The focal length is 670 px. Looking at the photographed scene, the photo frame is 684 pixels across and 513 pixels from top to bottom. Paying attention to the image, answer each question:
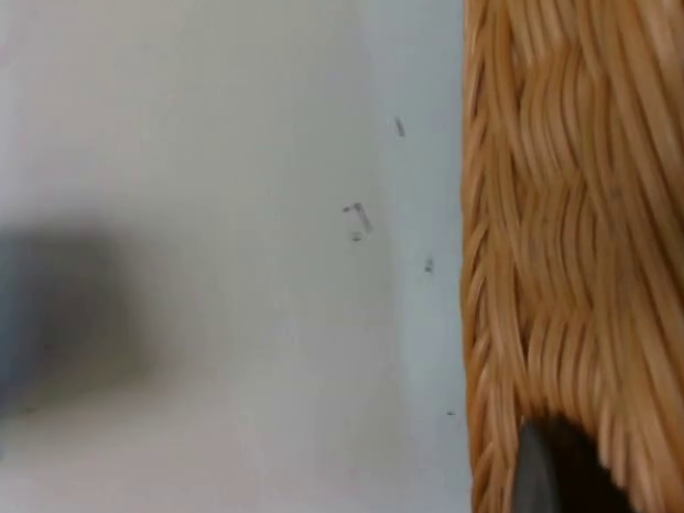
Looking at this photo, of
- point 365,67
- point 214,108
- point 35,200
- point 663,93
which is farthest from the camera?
point 365,67

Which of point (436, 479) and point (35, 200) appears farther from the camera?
point (436, 479)

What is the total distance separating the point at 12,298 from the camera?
0.18m

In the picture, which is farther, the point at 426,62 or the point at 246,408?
the point at 426,62

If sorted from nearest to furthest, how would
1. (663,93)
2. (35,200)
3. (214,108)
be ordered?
1. (663,93)
2. (35,200)
3. (214,108)

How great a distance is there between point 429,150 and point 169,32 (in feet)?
0.38

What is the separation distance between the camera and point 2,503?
176 millimetres

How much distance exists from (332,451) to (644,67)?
0.17 m

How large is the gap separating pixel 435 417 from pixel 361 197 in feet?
0.30

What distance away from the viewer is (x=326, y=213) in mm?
249

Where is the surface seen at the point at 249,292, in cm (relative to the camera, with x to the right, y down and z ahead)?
(-3.1, 1.2, 22.6)

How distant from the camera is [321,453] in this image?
0.23 meters

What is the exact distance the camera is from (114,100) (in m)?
0.21

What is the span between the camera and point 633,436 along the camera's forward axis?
9.5cm

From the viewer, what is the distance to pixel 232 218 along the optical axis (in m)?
0.23

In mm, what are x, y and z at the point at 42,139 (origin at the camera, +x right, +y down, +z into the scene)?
(-84, -33, 192)

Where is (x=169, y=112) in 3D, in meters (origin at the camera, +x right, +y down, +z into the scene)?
(-0.055, -0.045, 0.216)

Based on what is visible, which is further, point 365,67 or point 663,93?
point 365,67

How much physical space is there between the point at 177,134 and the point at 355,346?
9.7 centimetres

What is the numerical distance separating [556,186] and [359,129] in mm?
153

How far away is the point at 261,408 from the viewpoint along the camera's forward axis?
0.22 m

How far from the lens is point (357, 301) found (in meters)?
0.25

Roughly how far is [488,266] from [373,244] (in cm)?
11.8
